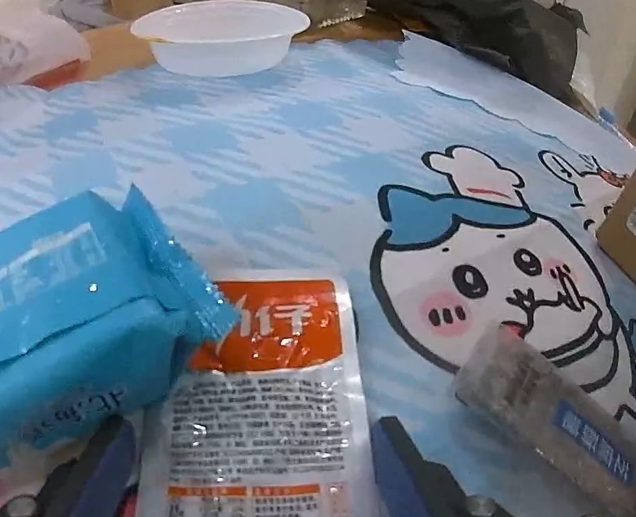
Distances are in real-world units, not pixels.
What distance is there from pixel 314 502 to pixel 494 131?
0.928 feet

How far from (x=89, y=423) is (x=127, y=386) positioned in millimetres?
18

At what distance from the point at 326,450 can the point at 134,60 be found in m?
0.341

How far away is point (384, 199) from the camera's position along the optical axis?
0.208 metres

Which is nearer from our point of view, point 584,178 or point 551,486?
point 551,486

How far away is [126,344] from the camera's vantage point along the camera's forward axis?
0.095 meters

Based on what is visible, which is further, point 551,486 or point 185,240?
point 185,240

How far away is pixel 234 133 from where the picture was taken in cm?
23.5

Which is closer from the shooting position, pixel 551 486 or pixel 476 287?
pixel 551 486

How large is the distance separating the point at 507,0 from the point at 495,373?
350mm

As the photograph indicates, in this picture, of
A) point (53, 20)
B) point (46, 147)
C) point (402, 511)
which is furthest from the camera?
point (53, 20)

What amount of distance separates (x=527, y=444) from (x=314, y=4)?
416 millimetres

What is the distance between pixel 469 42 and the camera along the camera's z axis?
359mm

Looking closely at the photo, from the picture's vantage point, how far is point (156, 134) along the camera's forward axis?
228 mm

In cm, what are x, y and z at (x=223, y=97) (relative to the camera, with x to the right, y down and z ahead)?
(-6.0, -11.0, 26.7)

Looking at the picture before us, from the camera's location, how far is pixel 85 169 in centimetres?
20.0

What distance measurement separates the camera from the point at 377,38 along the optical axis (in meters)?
0.411

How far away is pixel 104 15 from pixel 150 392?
3.289 ft

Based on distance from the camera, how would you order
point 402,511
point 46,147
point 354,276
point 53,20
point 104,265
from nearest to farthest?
point 402,511, point 104,265, point 354,276, point 46,147, point 53,20

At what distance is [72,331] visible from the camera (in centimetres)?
9.1

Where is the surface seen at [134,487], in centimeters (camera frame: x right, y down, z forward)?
(-5.2, 6.6, 10.0)

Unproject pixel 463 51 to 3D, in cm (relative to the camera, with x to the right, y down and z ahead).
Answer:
(15.1, -21.0, 37.2)

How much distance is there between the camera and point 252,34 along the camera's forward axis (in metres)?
0.331
